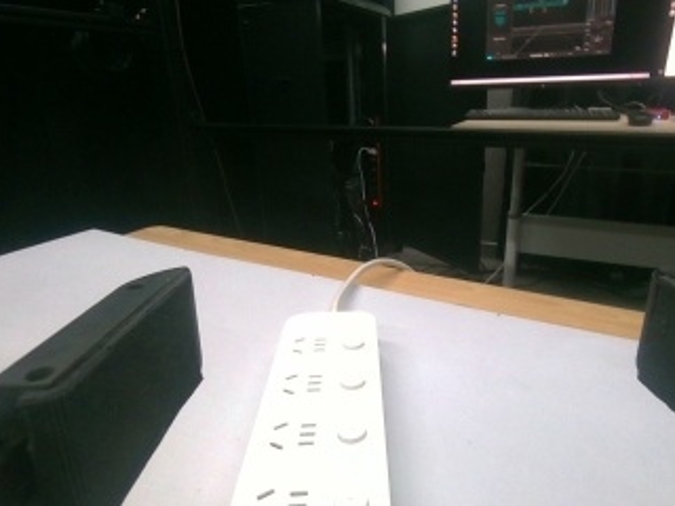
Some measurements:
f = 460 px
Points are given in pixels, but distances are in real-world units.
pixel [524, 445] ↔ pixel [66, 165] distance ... 48.6 inches
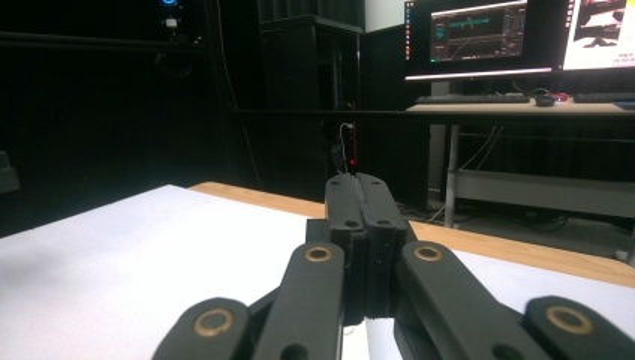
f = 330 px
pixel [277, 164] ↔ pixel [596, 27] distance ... 59.1 inches
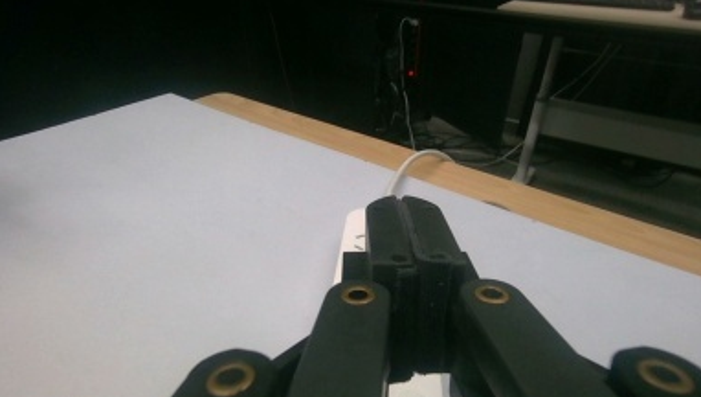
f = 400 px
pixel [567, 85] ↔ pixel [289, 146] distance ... 69.4 inches
